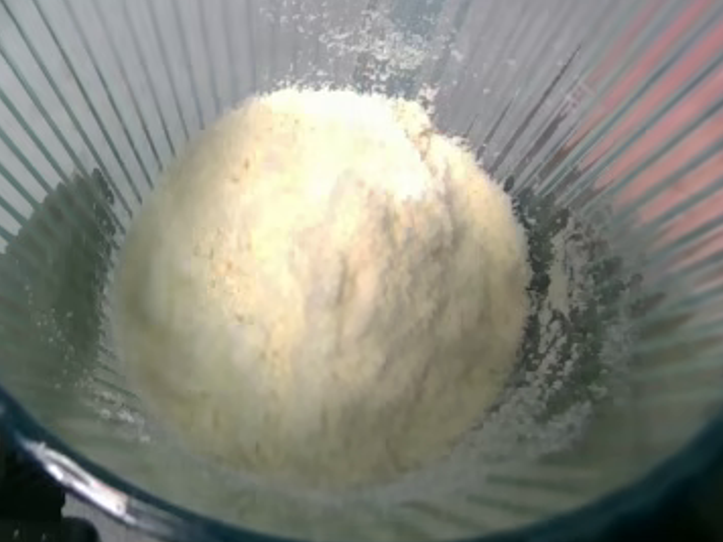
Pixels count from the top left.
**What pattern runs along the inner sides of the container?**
Straight ridges or ribs

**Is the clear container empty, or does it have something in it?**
It has some pale powder in the bottom.

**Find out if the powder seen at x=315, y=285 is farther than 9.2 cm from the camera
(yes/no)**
Yes

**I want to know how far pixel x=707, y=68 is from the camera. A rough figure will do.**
Around 11 cm

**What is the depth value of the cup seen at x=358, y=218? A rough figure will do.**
Around 13 cm

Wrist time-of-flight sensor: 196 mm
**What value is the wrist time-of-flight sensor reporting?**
The wrist time-of-flight sensor is reporting 196 mm.

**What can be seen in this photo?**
There is a clear ribbed container with pale powder in it, and a blurry reddish area showing through its side.

